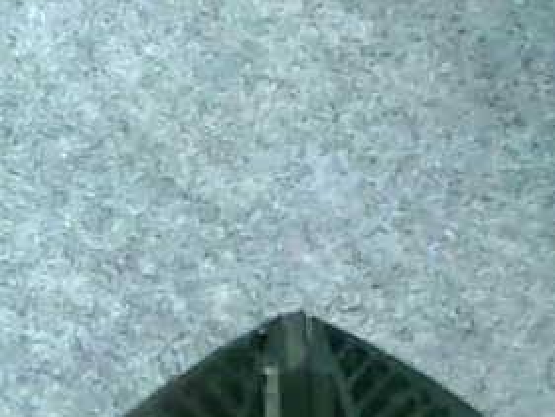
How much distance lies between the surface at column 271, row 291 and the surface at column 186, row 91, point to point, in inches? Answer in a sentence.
The straight-line distance between the surface at column 271, row 291 and the surface at column 186, row 91 is 2.1 inches.
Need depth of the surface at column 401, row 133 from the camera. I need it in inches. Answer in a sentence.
The scene depth at the surface at column 401, row 133 is 8.3 inches.
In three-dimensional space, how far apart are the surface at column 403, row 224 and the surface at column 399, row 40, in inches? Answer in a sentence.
Going straight from the surface at column 403, row 224 to the surface at column 399, row 40 covers 1.8 inches.
